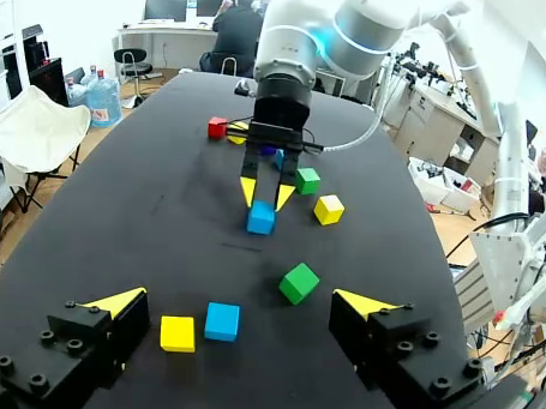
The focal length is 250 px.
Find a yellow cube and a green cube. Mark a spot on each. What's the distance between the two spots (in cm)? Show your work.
Yellow cube: pixel (329, 210), depth ≈ 34.0 cm
Green cube: pixel (300, 280), depth ≈ 26.0 cm
Difference in the image plane ≈ 9.4 cm
Depth difference = 34.0 - 26.0 = 8.0 cm
Distance = sqrt(difference in the image plane^2 + depth difference^2) = sqrt(9.4^2 + 8.0^2) = 12.3 cm
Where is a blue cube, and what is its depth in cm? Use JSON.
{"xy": [222, 318], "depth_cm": 22.1}
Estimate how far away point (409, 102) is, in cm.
174.4
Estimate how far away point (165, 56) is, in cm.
297.1
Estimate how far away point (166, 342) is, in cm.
19.6
